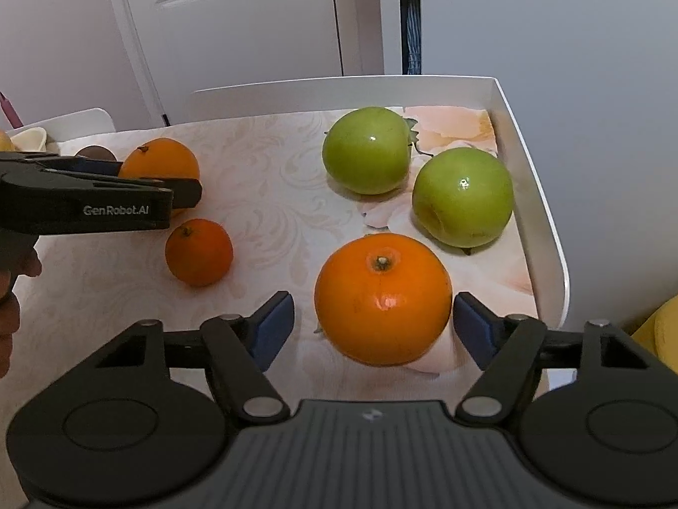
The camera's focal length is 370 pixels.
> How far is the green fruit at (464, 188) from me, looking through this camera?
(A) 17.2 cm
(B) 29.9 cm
(A)
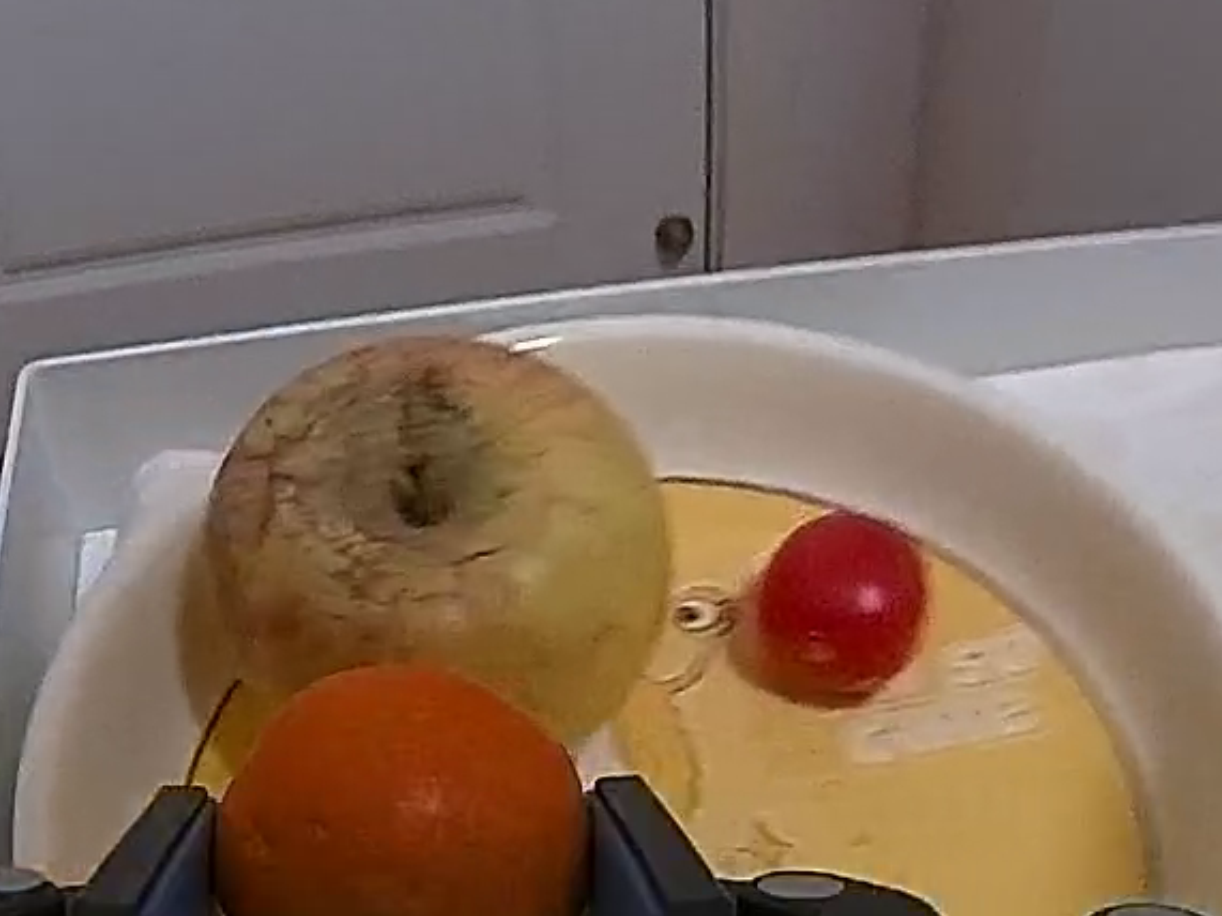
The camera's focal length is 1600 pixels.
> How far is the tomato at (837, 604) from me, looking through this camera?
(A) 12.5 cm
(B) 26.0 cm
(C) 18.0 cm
(B)
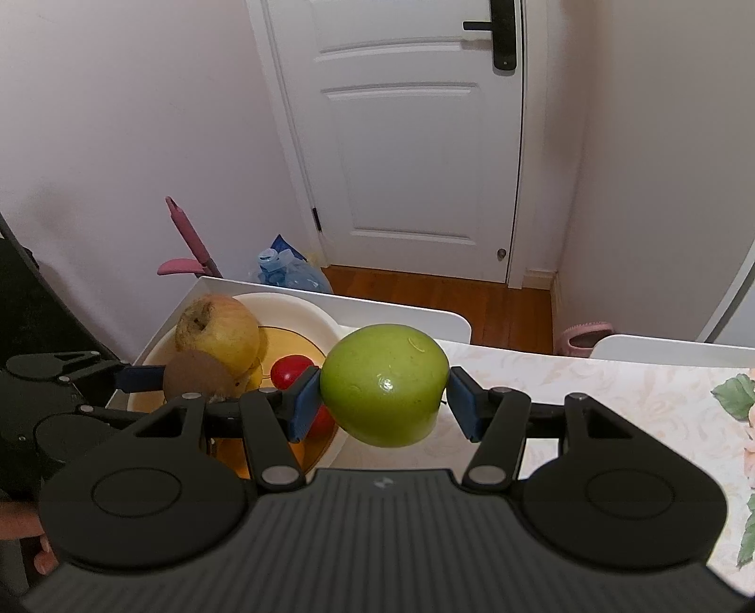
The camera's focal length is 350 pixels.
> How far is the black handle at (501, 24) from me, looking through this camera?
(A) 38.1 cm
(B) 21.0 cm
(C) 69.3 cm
(C)
